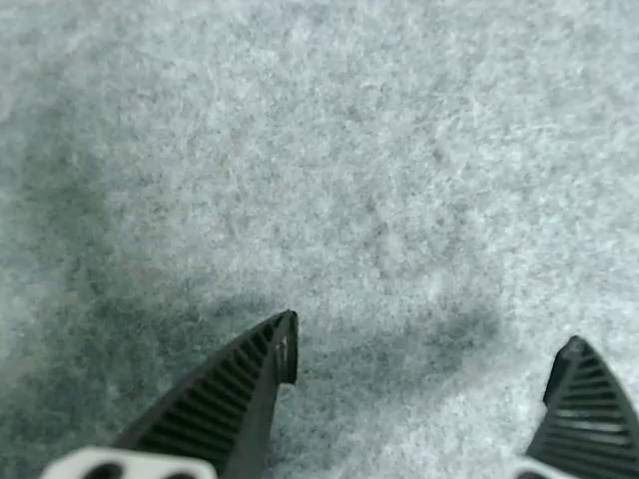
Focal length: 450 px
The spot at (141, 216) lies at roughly 0.14 m from the camera.
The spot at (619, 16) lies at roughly 0.15 m from the camera.
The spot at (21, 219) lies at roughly 0.15 m from the camera.
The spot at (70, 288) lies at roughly 0.14 m from the camera.
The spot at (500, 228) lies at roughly 0.14 m from the camera.
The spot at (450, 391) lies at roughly 0.13 m from the camera.
